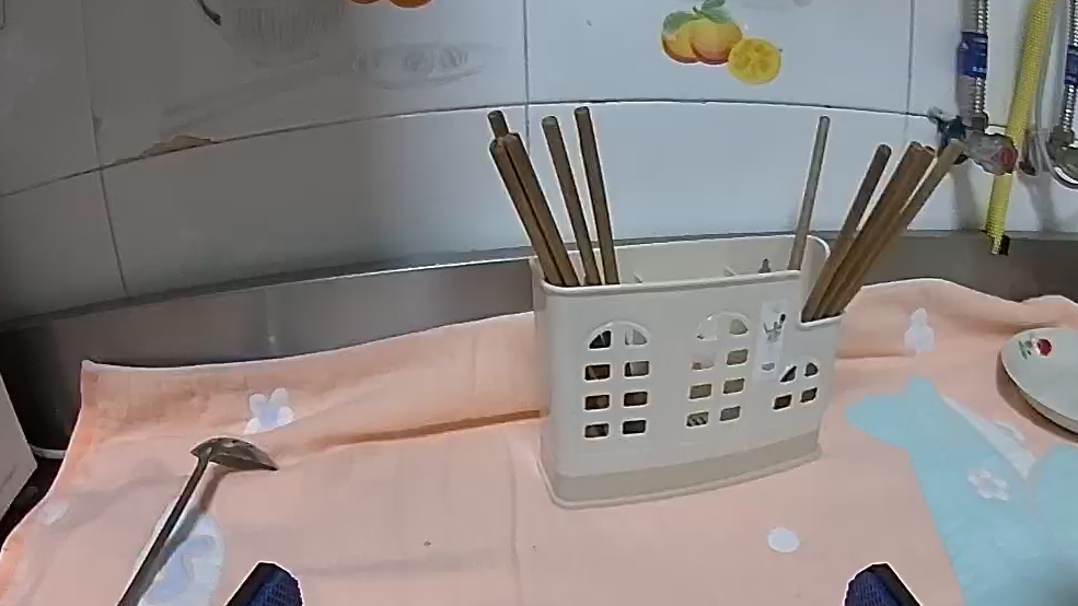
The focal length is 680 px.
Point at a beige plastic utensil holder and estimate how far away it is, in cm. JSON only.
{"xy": [690, 376], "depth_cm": 38.2}
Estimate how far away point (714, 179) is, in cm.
50.2
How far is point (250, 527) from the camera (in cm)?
37.6
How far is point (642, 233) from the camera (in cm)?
51.4
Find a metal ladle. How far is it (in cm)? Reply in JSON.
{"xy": [234, 455], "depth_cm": 41.0}
